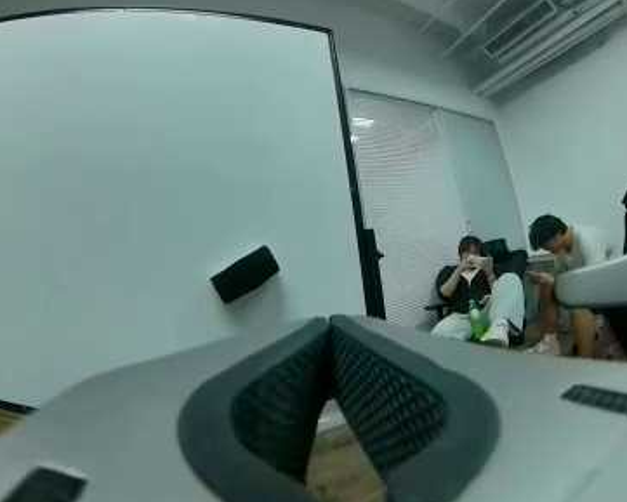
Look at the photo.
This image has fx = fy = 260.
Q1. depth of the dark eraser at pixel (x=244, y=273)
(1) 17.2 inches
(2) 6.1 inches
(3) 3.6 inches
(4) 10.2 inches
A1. 1

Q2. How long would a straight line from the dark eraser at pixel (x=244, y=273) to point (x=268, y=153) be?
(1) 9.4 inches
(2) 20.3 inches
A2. 1

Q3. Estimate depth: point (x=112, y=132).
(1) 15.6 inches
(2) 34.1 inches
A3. 1

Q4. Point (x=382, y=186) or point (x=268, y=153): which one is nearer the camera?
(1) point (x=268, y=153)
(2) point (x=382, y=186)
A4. 1

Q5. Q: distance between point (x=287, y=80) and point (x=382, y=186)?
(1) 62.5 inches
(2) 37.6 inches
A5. 1

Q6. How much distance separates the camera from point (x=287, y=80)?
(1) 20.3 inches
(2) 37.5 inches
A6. 1

